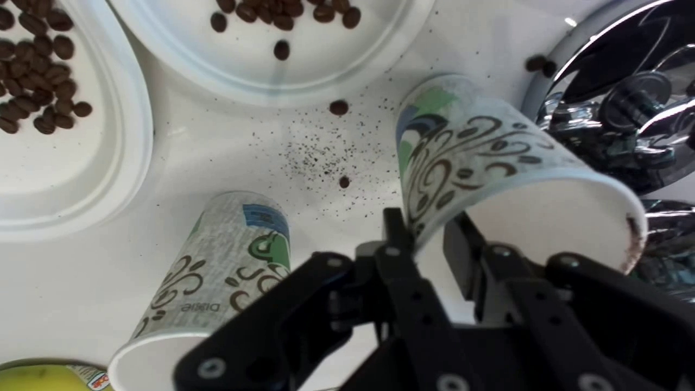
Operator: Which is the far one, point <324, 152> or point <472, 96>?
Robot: point <324, 152>
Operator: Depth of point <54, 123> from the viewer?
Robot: approx. 8.6 inches
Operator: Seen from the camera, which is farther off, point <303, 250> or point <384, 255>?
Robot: point <303, 250>
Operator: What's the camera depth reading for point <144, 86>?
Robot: approx. 7.7 inches
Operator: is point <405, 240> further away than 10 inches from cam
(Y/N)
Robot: N
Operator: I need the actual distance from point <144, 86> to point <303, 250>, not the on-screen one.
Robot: approx. 6.0 inches
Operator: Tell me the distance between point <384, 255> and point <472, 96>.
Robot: approx. 3.9 inches
